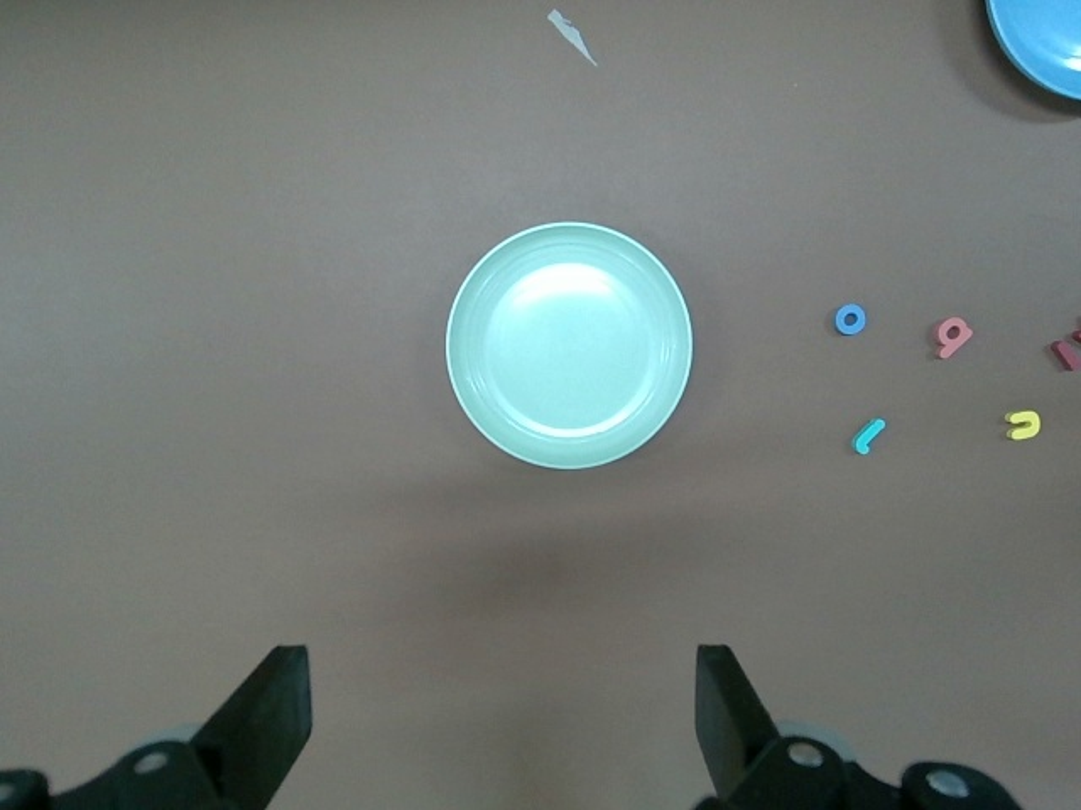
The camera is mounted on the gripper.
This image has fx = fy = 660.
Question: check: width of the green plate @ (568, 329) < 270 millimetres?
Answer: Yes

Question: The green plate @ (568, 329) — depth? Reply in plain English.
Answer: The camera is separated from the green plate @ (568, 329) by 544 millimetres.

